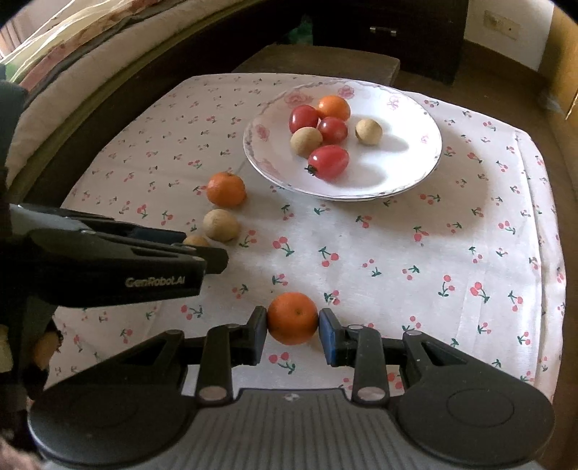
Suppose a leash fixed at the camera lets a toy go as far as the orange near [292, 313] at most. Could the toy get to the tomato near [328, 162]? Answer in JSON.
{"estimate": "no"}
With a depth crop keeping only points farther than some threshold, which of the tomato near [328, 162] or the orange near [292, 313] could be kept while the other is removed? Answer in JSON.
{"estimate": "the tomato"}
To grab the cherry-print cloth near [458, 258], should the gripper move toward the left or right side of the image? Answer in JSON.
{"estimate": "right"}
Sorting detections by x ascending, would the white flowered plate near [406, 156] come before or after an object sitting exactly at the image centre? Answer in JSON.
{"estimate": "after"}
